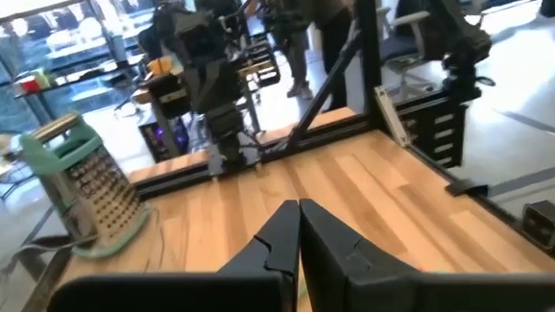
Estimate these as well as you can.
What's the distance from my viewpoint to the spot at pixel (43, 152)?
A. 0.24 metres
B. 0.97 metres
C. 0.48 metres

C

The spot at pixel (547, 61) to the spot at pixel (420, 29), how far?
A. 0.91 metres
B. 1.53 metres
C. 0.54 metres

B

Depth comparison between the spot at pixel (547, 61) and the spot at pixel (420, 29): which is farther?
A. the spot at pixel (547, 61)
B. the spot at pixel (420, 29)

A

Let me know the depth of the spot at pixel (158, 88).
A. 0.81 metres
B. 0.44 metres
C. 0.24 metres

B

Which one's nearer, the spot at pixel (431, 74) or the spot at pixel (382, 193)?
A. the spot at pixel (431, 74)
B. the spot at pixel (382, 193)

B

Next, the distance between the spot at pixel (382, 193) and the spot at pixel (93, 79).
A. 2.48 metres
B. 0.95 metres
C. 1.54 metres
D. 4.01 metres

D

what depth is the spot at pixel (93, 79) at
A. 3.64 metres
B. 0.40 metres
C. 0.83 metres
D. 1.74 metres

A

